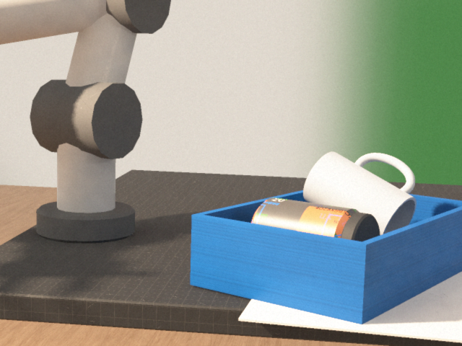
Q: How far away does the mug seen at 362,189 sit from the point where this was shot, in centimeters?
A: 91.3
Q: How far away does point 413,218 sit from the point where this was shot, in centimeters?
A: 103.8
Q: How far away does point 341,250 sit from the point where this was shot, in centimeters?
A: 76.9
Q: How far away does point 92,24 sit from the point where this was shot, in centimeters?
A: 108.1
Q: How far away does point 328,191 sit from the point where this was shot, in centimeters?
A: 93.1
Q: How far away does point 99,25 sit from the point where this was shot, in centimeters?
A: 107.9
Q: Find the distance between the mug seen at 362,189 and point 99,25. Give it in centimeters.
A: 41.2
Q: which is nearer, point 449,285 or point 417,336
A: point 417,336
